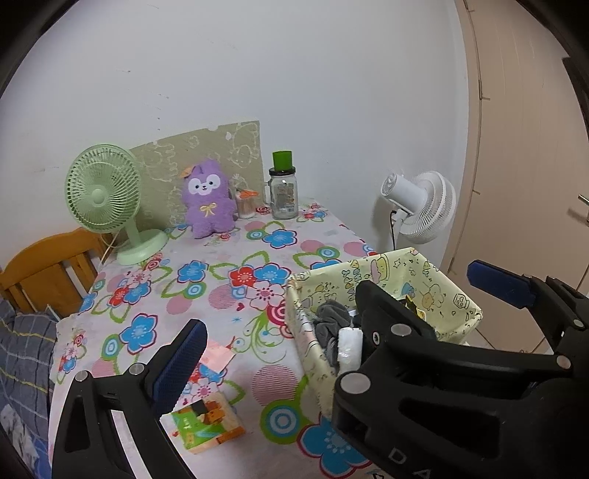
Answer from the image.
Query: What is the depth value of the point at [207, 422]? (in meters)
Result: 0.177 metres.
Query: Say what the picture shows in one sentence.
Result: The picture shows a black gripper in front of a flower-patterned table with a fan, a plush toy, a jar and an open box on it.
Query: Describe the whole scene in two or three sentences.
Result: A table with a colourful floral covering stands against a pale wall, holding a green fan, a purple plush toy, a clear jar with a green lid and an open patterned box with dark fabric inside. A white fan is mounted on the wall to the right, and a wooden chair is at the left. Black gripper parts fill much of the foreground.
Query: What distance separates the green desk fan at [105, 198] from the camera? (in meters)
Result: 0.344 metres.
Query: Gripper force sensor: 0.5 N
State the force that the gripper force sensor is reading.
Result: The gripper force sensor reads 0.5 N.
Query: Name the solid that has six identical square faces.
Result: A cube
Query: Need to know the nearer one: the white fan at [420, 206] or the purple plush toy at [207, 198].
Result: The purple plush toy.
